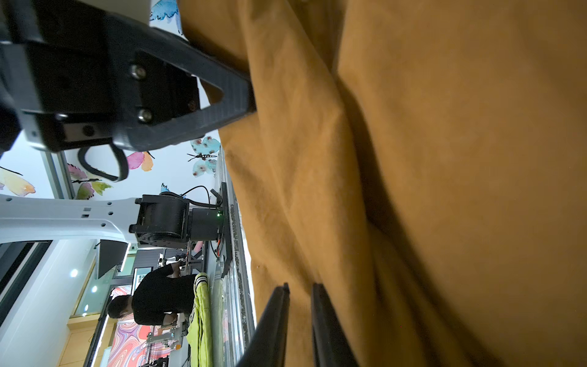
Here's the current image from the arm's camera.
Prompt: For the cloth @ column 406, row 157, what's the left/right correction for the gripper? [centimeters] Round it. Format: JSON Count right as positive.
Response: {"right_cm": 3}

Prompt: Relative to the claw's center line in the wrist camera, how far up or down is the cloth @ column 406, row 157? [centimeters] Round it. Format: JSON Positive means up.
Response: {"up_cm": 7}

